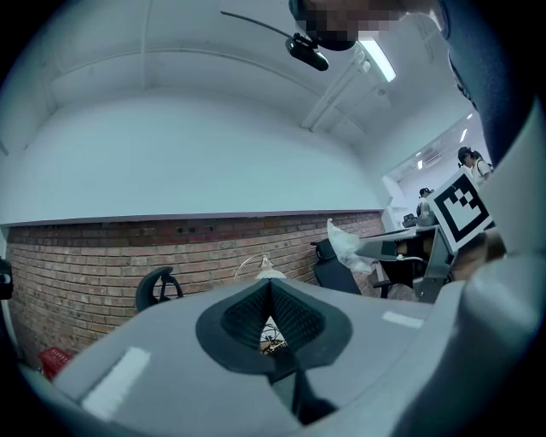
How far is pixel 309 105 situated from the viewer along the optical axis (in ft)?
5.353

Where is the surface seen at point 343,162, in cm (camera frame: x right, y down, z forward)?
(120.1, -92.1, 189.5)

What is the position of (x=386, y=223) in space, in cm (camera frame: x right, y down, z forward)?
(236.5, 11.4, 212.2)

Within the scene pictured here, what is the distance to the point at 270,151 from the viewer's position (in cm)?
111.6

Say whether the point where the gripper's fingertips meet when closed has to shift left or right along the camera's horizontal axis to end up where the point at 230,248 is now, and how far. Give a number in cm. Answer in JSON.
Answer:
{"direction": "left", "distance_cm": 26.7}

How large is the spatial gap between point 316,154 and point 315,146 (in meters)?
0.204

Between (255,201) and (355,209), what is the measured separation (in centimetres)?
134.9

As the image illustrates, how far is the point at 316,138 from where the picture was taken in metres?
1.766

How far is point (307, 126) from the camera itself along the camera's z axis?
175.1 centimetres

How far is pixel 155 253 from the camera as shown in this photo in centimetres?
57.4

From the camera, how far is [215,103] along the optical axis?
105.1cm

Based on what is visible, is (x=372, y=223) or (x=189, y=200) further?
(x=372, y=223)

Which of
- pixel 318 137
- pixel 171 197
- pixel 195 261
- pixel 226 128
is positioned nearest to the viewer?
pixel 171 197

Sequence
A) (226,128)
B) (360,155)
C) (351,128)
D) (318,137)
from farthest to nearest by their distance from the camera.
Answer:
(360,155) > (351,128) > (318,137) > (226,128)

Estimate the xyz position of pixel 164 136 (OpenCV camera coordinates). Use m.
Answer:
(-0.787, -0.600, 0.687)

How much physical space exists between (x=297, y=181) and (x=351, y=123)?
7.537 ft

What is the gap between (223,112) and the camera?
1.048 meters

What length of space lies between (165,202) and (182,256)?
1.039ft

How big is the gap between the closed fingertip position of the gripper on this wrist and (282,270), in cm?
85.5

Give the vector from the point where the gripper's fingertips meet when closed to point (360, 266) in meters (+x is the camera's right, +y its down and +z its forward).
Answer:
(0.126, 0.021, 0.055)

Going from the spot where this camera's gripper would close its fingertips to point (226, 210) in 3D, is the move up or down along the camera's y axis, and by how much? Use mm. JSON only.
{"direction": "up", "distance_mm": 96}

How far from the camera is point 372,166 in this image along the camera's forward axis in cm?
234.8

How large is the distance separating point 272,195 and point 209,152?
0.560 meters

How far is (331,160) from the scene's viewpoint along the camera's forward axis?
1.689 metres

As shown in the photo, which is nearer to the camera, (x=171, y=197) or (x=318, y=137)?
(x=171, y=197)

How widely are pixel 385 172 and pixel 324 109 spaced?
1.821 m
